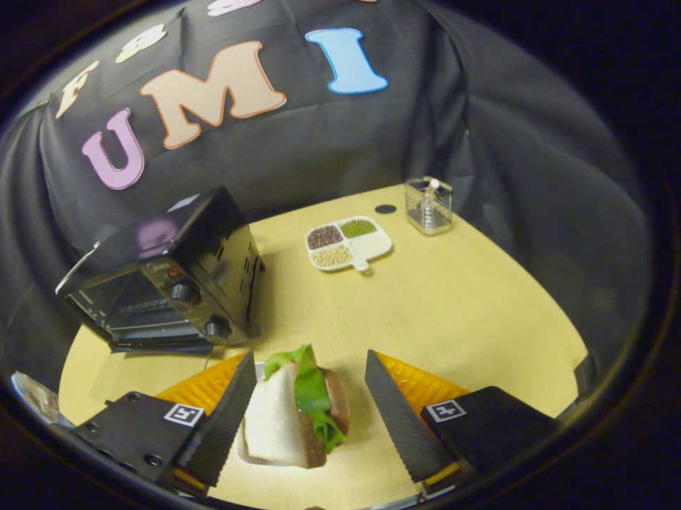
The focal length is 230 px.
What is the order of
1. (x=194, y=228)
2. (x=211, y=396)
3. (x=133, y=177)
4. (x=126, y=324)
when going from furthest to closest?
(x=133, y=177), (x=126, y=324), (x=194, y=228), (x=211, y=396)

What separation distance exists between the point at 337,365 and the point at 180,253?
228mm

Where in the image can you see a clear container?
[429, 205]

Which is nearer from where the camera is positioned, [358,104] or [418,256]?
[418,256]

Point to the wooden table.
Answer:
[457,311]

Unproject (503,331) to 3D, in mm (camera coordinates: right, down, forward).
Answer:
(223, 111, 239)

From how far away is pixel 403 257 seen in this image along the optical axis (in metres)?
0.395

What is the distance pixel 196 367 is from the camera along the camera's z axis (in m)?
0.257

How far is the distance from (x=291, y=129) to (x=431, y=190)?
416 mm

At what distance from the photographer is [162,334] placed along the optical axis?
0.891 ft

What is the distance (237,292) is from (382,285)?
21.4cm

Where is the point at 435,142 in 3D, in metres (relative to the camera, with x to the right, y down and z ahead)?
(0.320, -0.423, 0.633)

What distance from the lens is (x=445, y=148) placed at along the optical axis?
66.0 centimetres

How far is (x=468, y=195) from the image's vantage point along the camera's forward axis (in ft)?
2.477

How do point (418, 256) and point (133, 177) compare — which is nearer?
point (418, 256)

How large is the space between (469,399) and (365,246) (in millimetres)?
373

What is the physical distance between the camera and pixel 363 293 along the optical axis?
34.4cm

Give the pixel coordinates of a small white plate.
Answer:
[243, 453]

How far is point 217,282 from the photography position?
0.246m

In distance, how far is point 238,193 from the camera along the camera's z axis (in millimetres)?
624
